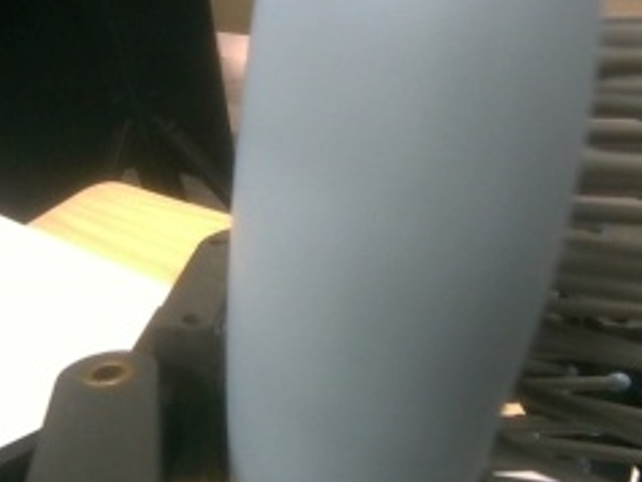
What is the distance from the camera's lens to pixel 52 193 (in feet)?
4.451

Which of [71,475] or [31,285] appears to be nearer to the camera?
[71,475]

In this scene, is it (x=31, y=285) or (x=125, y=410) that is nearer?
(x=125, y=410)

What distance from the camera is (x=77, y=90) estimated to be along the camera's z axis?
133.9cm

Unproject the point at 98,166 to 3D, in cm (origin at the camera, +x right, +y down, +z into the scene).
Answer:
(-54.5, -18.3, 144.8)

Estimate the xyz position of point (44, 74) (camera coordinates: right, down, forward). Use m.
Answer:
(-0.594, -0.359, 1.263)

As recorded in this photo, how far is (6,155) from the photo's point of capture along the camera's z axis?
123.6 centimetres

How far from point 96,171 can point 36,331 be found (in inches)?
46.52

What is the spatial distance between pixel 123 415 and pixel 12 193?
1369 millimetres

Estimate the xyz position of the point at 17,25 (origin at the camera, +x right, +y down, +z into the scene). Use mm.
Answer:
(-615, -437, 1186)

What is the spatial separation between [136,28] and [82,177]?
1.236 feet

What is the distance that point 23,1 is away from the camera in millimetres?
1179

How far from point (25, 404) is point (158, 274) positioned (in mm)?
128

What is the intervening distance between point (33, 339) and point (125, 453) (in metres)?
0.315

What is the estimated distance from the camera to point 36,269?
393 millimetres

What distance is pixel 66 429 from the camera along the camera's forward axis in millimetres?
65

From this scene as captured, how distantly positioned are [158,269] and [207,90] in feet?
3.372

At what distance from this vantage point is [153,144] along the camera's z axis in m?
1.470

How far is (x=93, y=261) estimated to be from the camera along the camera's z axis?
1.297 ft

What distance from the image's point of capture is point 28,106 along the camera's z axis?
1251 mm
